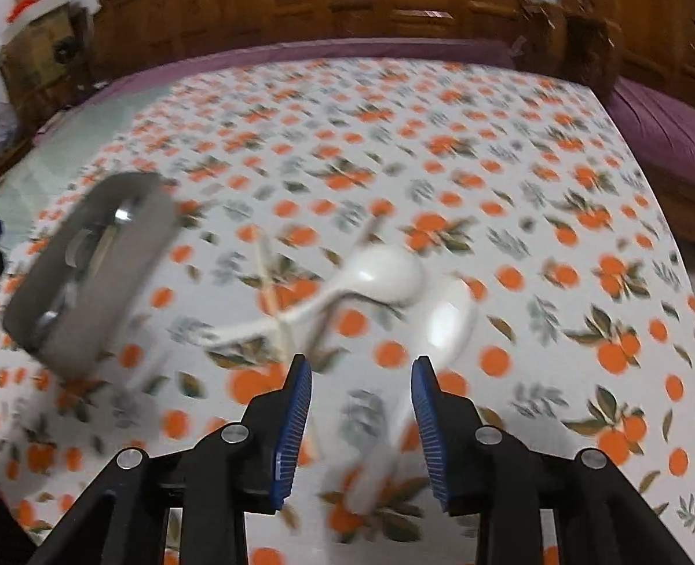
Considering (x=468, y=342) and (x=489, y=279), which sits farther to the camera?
(x=489, y=279)

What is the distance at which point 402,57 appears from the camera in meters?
0.85

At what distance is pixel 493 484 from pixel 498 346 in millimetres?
168

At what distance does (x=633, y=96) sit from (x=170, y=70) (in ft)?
5.50

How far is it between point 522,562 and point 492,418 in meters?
0.16

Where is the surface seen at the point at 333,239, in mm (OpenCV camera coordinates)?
(-12, -35, 293)

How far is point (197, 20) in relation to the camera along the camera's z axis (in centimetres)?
113.6

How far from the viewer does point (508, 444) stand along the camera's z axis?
7.7 centimetres

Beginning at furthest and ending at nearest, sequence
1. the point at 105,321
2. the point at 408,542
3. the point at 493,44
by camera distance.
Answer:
the point at 493,44 > the point at 105,321 > the point at 408,542

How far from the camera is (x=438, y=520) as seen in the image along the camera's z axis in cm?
15.9

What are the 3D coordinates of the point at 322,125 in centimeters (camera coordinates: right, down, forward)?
(-3.2, -19.6, 41.6)

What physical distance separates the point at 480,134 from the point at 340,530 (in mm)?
408

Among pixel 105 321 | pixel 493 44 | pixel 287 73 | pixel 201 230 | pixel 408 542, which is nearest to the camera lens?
pixel 408 542

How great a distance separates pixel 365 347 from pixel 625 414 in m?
0.19

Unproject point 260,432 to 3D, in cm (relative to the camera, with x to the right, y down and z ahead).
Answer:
(-2.1, 3.6, 7.9)

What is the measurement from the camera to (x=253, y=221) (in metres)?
0.32

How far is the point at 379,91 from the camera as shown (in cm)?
47.0

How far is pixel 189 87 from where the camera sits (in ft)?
2.03

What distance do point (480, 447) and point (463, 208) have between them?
256mm

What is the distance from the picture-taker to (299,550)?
15.6cm

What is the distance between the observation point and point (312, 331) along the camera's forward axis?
242 millimetres

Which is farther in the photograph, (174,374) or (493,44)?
(493,44)

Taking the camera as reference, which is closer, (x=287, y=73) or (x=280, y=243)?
(x=280, y=243)
